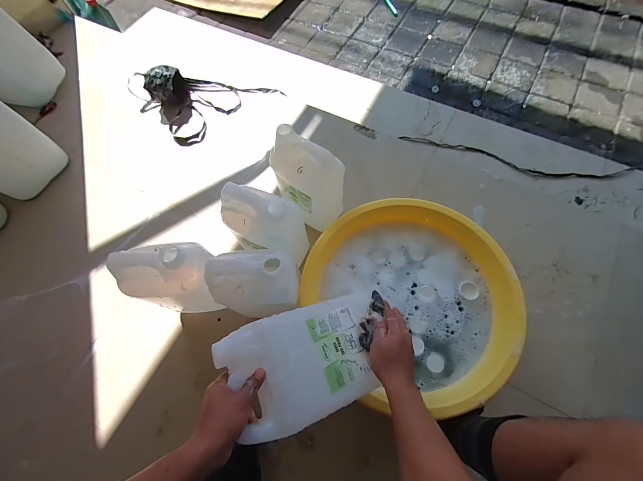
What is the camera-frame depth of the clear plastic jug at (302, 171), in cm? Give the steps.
Edge pixels: (276, 132), (342, 211)
True span parallel to the image plane ~ 27.2 cm
Span in the image = sqrt((342 - 276)**2 + (211 - 132)**2) = 103 px
Focal length ~ 290 px
Distance from the camera = focal length * true span / span in the image = 290 * 27.2 / 103 = 76.6 cm
